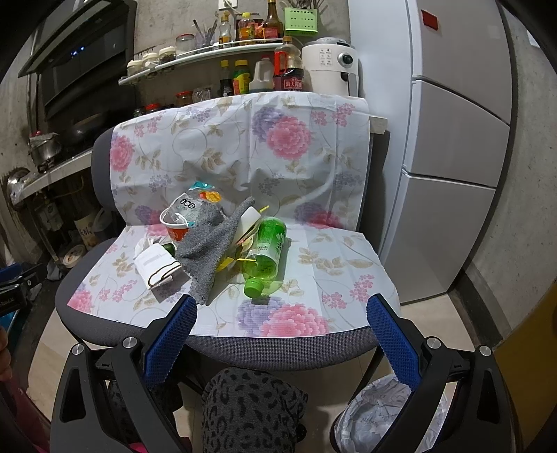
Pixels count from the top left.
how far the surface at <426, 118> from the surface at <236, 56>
31.1 inches
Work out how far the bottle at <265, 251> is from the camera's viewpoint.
15.3 inches
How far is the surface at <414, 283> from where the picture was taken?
29.7 inches
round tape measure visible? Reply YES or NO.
NO
